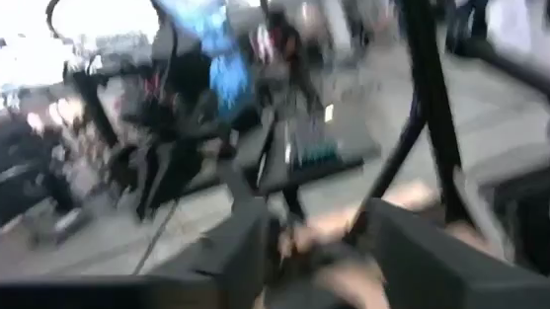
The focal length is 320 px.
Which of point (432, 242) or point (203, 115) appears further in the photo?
point (203, 115)

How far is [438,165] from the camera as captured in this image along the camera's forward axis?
521mm

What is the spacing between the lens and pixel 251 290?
0.268 feet

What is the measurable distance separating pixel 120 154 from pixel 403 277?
403 mm

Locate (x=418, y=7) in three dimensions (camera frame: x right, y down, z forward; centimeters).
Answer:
(20.1, -20.7, 43.8)

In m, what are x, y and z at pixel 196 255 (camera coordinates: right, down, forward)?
(-0.016, 0.021, 0.067)

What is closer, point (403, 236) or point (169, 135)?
point (403, 236)

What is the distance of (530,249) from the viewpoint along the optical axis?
0.554 metres

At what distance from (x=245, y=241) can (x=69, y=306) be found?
0.135 ft

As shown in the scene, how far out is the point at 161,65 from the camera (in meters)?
0.396

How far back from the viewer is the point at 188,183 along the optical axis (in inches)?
15.68

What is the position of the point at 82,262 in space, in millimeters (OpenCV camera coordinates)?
(-1775, 994, 3006)

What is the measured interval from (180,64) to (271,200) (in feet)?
1.646

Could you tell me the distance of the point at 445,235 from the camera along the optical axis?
7.4 centimetres

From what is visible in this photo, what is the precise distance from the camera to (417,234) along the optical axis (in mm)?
75

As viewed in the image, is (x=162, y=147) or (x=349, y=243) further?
(x=349, y=243)

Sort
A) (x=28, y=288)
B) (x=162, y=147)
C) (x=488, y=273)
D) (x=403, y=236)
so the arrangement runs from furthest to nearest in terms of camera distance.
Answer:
(x=162, y=147), (x=403, y=236), (x=488, y=273), (x=28, y=288)

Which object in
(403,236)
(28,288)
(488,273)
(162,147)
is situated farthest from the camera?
(162,147)

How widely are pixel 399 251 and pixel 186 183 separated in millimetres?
347

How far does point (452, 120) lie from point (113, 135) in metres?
0.869

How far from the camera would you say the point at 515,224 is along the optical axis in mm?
561

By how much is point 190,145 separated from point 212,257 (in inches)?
13.34

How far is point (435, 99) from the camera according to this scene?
48.1cm
